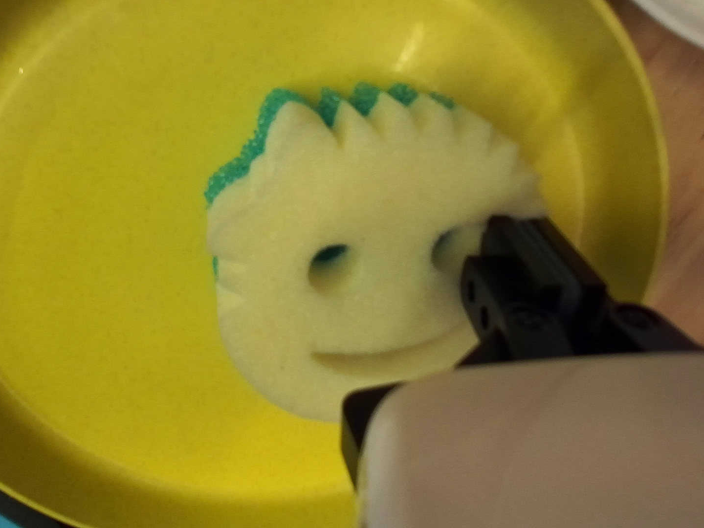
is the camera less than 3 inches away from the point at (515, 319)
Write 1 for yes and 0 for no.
0
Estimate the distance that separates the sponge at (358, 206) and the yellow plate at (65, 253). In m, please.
Close to 0.099 metres.
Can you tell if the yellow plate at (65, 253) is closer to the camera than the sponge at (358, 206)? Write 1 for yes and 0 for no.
0
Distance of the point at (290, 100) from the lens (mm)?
Maybe 140 millimetres.
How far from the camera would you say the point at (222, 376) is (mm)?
The depth is 200 millimetres.
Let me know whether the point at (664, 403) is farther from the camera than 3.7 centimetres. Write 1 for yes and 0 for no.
1
